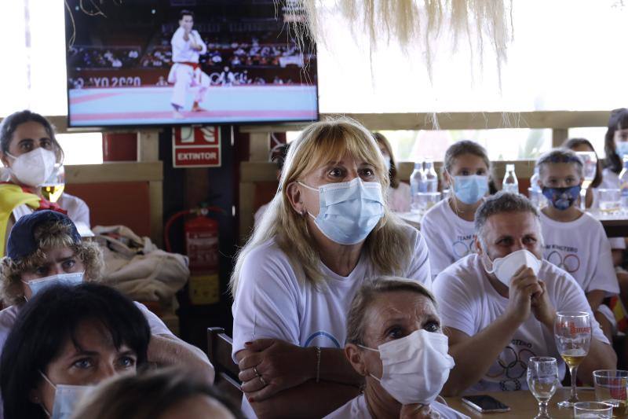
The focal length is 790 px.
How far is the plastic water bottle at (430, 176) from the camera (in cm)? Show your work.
Edge pixels: (428, 159), (433, 193)
Actual size ≈ 22.0 cm
Size in pixels = √((433 − 428)² + (193 − 159)²) = 34 px
Distance from the camera = focal length × actual size / size in pixels = 790 × 22.0 / 34 = 511.2 cm
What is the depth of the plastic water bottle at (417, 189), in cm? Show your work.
Edge pixels: (417, 161), (417, 212)
Actual size ≈ 32.0 cm
Size in pixels = 212 − 161 = 51 px
Distance from the camera = focal length × actual size / size in pixels = 790 × 32.0 / 51 = 495.7 cm
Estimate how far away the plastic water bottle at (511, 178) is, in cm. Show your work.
Edge pixels: (510, 163), (510, 192)
Actual size ≈ 17.3 cm
Size in pixels = 192 − 163 = 29 px
Distance from the camera = focal length × actual size / size in pixels = 790 × 17.3 / 29 = 471.3 cm
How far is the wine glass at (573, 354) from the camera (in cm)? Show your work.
Edge pixels: (572, 312), (572, 406)
Actual size ≈ 24.3 cm
Size in pixels = 406 − 312 = 94 px
Distance from the camera = focal length × actual size / size in pixels = 790 × 24.3 / 94 = 204.2 cm
